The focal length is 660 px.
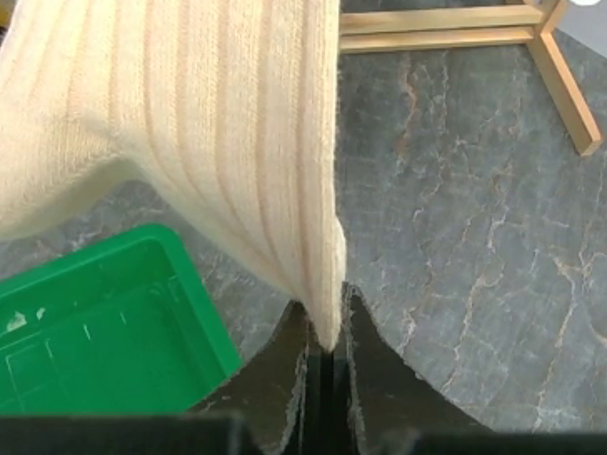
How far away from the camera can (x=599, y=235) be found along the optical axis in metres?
0.530

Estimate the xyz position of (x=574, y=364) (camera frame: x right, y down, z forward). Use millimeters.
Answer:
(201, 101, 473)

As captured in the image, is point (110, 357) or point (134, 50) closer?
point (134, 50)

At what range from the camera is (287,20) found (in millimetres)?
88

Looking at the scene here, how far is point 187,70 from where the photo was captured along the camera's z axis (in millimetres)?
95

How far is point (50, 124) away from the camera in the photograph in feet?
0.348

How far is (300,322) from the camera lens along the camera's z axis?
0.384 ft

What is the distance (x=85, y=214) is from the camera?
0.480 meters

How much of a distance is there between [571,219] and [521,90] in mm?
136

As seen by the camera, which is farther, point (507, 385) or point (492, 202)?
point (492, 202)

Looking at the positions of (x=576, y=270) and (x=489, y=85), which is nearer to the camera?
(x=576, y=270)

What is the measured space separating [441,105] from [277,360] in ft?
1.665

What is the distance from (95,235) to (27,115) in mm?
384

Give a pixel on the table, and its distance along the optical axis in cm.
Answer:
(446,25), 57.7 cm

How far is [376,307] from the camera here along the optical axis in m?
0.475

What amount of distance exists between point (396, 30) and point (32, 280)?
361 millimetres

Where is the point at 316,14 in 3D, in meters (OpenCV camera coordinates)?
(0.002, -0.028, 0.086)

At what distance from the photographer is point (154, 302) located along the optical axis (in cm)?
45.1
